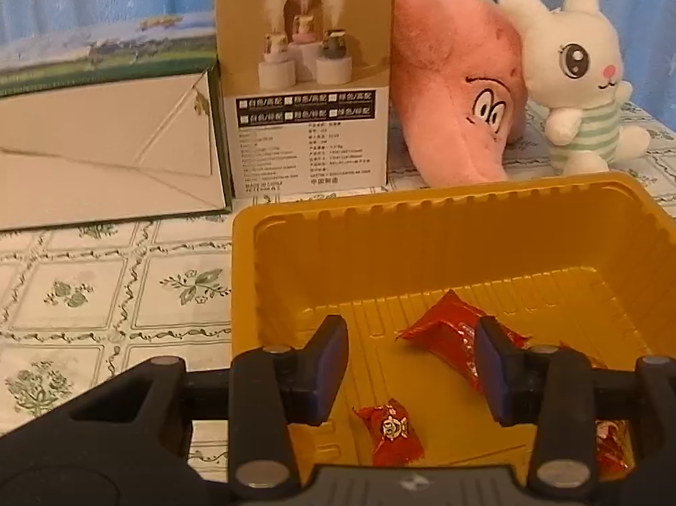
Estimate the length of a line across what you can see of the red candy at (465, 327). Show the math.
True size ≈ 3.5 cm
Opposite edges: (443, 360), (478, 309)
Apparent size = √((478 - 443)² + (360 - 309)²) = 62 px
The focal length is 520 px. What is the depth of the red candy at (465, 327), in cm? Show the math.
Depth = focal length · true size / apparent size = 520 · 3.5 / 62 = 29.4 cm
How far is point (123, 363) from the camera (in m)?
0.267
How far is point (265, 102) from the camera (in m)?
0.381
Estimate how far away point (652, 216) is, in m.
0.315
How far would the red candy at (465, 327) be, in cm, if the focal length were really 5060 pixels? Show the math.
Depth = focal length · true size / apparent size = 5060 · 3.5 / 62 = 285.6 cm
